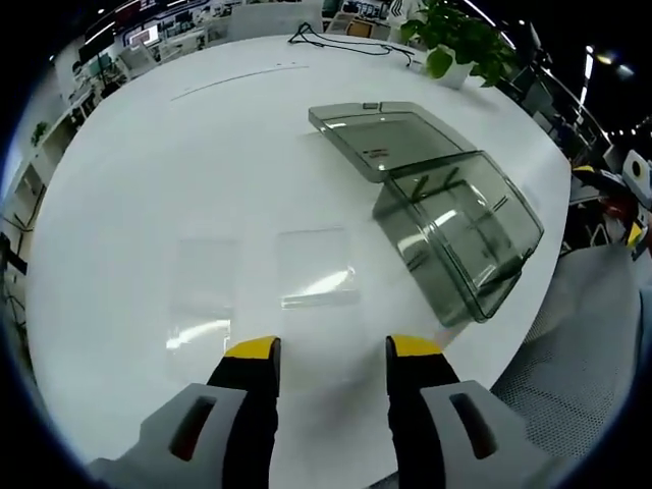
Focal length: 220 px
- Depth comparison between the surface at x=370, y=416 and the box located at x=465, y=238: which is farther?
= box located at x=465, y=238
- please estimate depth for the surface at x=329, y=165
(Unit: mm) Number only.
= 193
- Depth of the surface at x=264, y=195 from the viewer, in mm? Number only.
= 168
